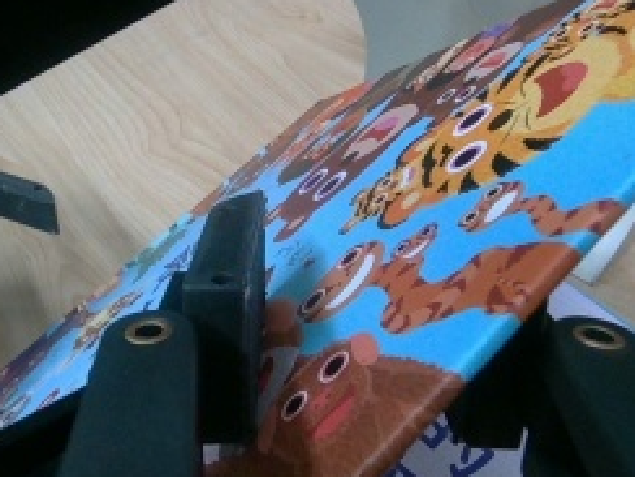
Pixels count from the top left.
Who is nearer to the camera, the point at (110,222) or the point at (123,329)? Use a full sentence. Between the point at (110,222) and the point at (123,329), the lens is nearest to the point at (123,329).
Who is nearer to the camera, the cover at (513,152) or the point at (326,473)? Use a full sentence. Between the cover at (513,152) and the point at (326,473), the lens is nearest to the point at (326,473).
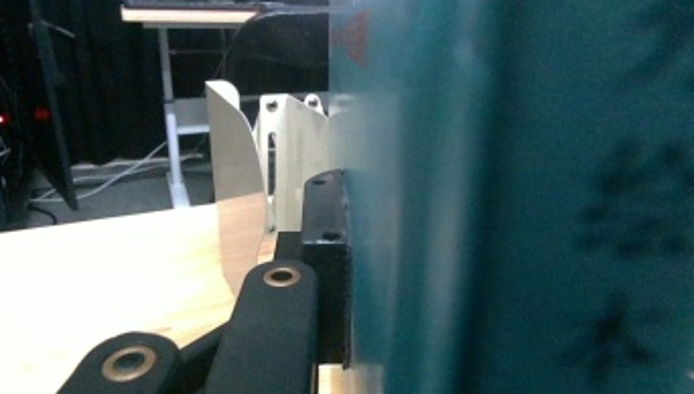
Who is nearer to the camera, the point at (143,11) or the rack at (281,163)? Use a full sentence. Between the point at (143,11) and the rack at (281,163), the lens is nearest to the rack at (281,163).
Who is nearer to the camera, the point at (268,114) or the point at (100,210)? Use a full sentence. Between the point at (268,114) and the point at (100,210), the lens is nearest to the point at (268,114).
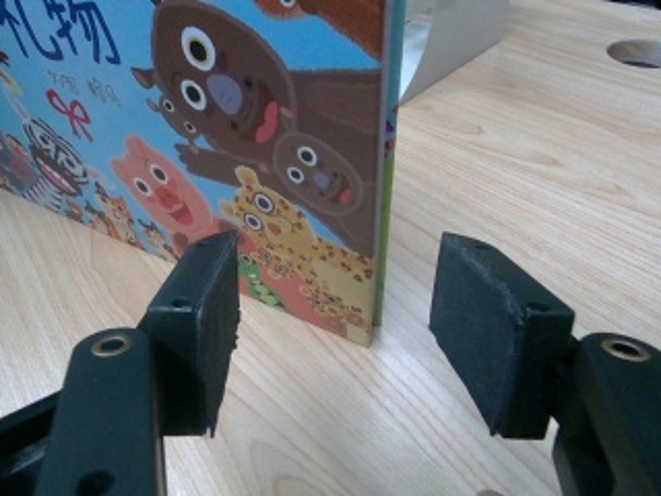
Who is nearer to the camera, the point at (315,410) or the point at (498,424)? Use a full sentence. Between the point at (315,410) and the point at (498,424), the lens is nearest to the point at (498,424).
Who is nearer to the camera, the point at (602,286) or the cover at (207,125)? Use a full sentence. Between the point at (602,286) and the cover at (207,125), the lens is nearest to the cover at (207,125).
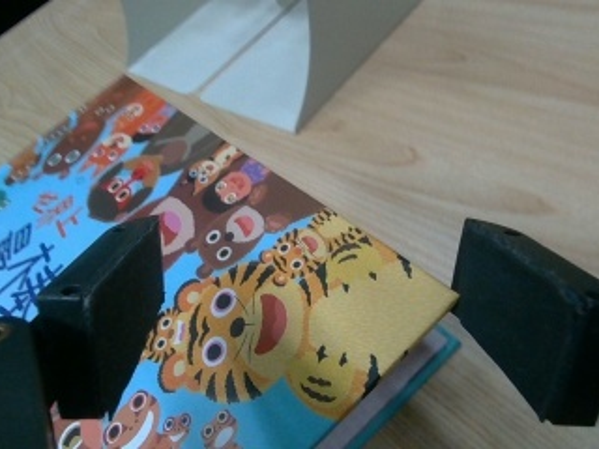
Who is nearer to the camera, the book at (292,328) or the point at (88,159)? Use a full sentence. Between the book at (292,328) and the point at (88,159), the lens is nearest to the book at (292,328).
Who is nearer to the camera, the point at (549,285) or the point at (40,283)? Use a full sentence. Between the point at (549,285) and the point at (40,283), the lens is nearest to the point at (549,285).
